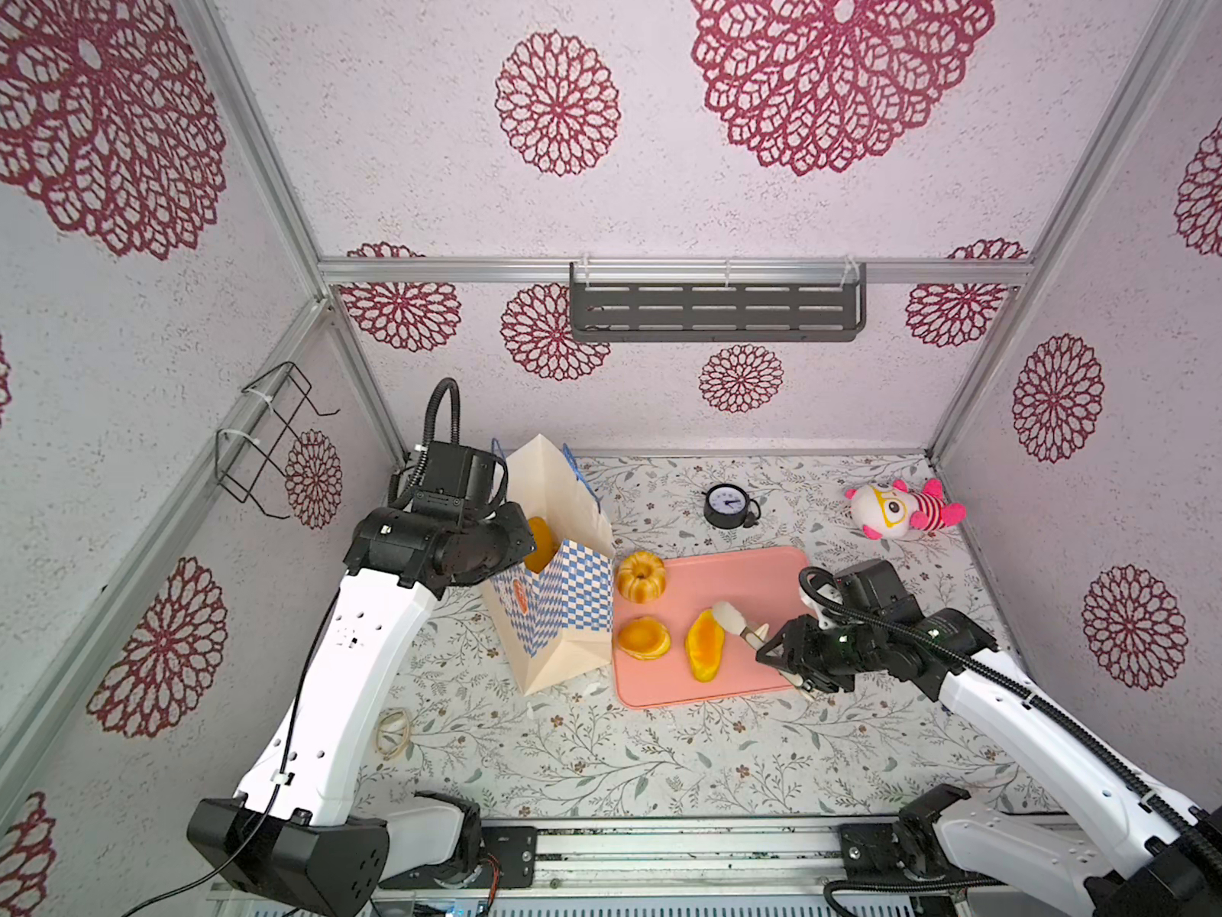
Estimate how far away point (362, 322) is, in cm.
103.6
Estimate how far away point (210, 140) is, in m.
0.74
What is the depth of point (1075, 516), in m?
0.90
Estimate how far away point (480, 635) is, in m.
0.96
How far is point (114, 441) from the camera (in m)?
0.60
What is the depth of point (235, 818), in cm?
37.7
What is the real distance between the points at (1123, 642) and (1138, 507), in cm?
19.4
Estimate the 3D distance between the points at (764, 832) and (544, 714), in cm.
35.9
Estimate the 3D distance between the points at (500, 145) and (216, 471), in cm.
58.7
